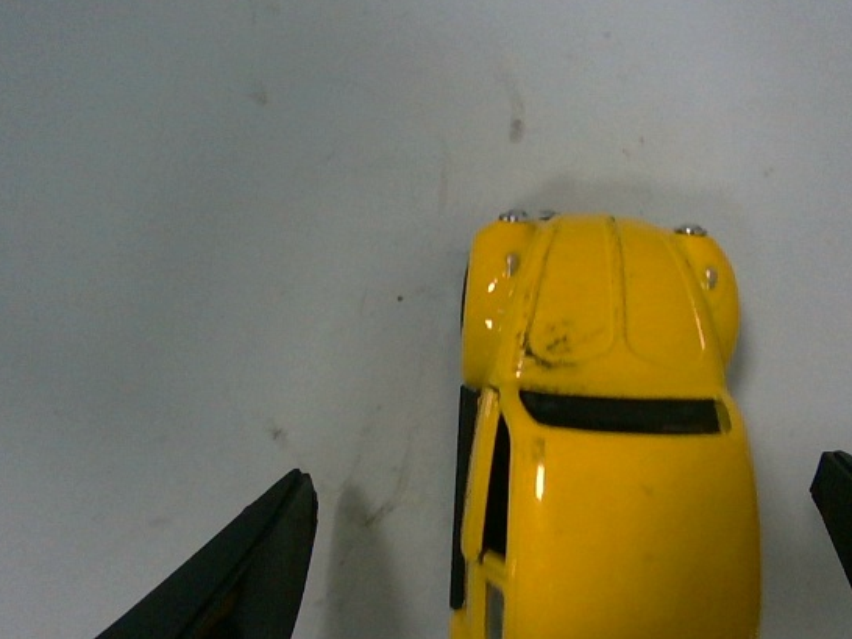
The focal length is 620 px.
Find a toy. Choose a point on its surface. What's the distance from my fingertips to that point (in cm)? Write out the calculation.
Where the fingertips would meet: pixel (537, 475), depth: about 10.0 cm
Toy: pixel (604, 571), depth: about 7.9 cm
Forward = object depth - fingertip depth = 7.9 - 10.0 = -2.1 cm
Right of the fingertips: about 0.7 cm
Down from the fingertips: about 0.8 cm
Straight-line distance = sqrt(forward^2 + right^2 + down^2) = sqrt((-2.1)^2 + 0.7^2 + 0.8^2) = 2.4 cm
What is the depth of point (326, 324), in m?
0.123
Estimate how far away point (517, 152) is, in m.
0.137
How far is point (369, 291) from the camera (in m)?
0.125
